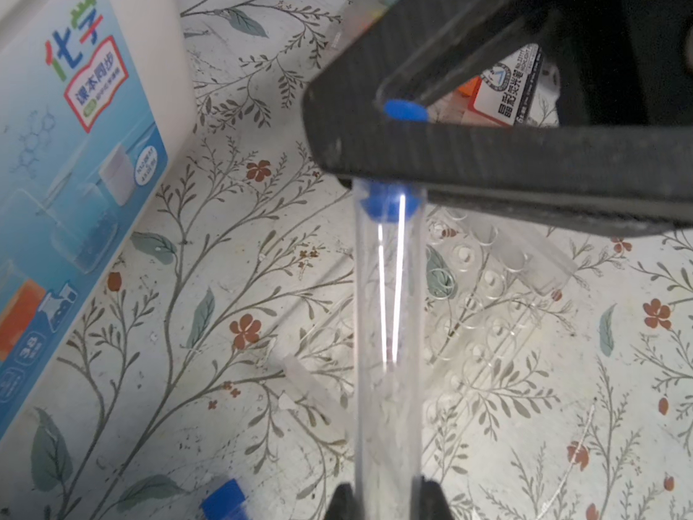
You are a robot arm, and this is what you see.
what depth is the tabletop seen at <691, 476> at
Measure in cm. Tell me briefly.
19.8 centimeters from the camera.
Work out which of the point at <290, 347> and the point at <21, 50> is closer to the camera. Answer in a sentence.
The point at <21, 50> is nearer the lens.
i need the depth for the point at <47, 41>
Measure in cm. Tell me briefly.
Somewhere near 13.3 centimeters.
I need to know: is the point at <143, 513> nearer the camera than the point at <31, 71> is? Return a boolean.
False
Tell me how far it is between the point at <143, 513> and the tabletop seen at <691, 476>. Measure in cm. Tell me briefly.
26.4 centimeters or so.
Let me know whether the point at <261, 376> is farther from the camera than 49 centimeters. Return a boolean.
False
